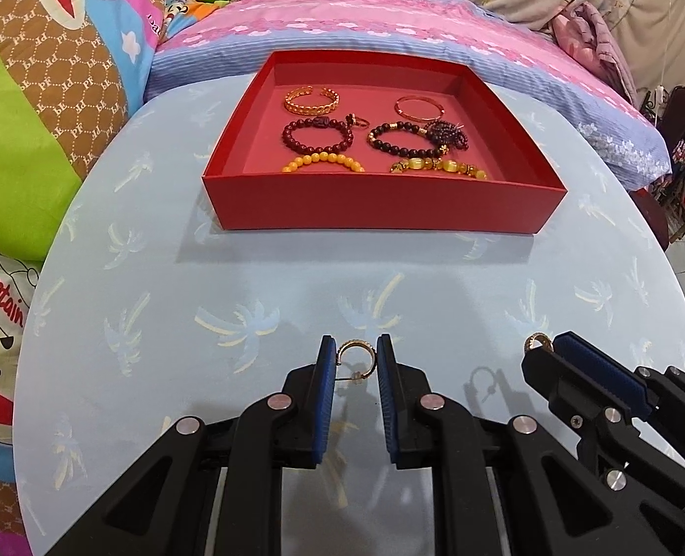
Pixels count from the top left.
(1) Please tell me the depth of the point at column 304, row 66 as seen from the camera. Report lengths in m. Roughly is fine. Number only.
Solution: 0.30
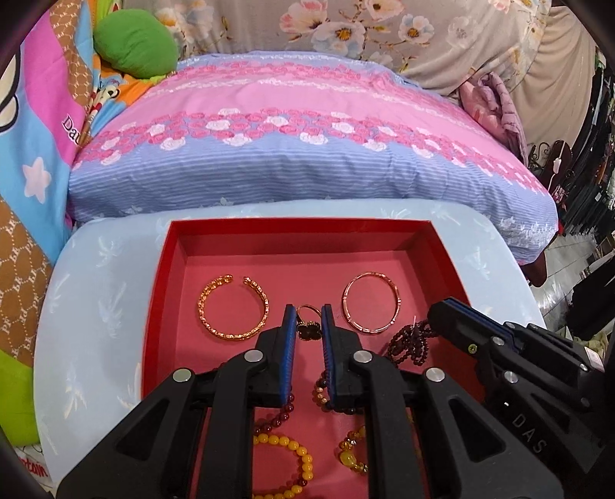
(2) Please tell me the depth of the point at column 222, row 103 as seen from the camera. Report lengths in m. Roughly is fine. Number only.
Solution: 0.36
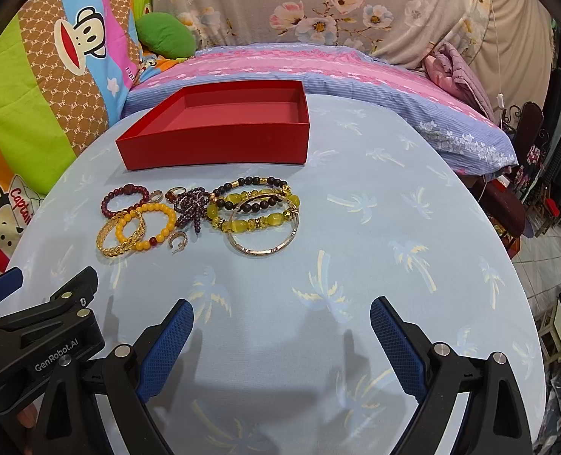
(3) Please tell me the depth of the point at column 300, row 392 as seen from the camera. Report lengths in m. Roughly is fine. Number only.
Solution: 0.11
